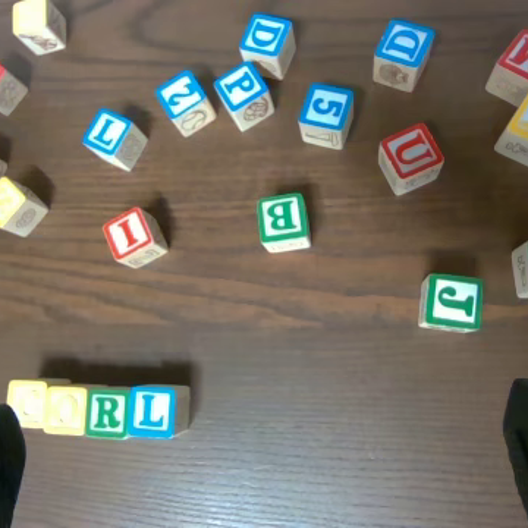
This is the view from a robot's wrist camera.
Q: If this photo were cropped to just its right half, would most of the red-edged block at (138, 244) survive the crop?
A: no
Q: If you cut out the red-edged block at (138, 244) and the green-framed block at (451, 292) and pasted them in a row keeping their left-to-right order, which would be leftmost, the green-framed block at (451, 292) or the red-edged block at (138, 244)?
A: the red-edged block
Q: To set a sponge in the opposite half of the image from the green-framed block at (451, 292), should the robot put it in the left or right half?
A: left
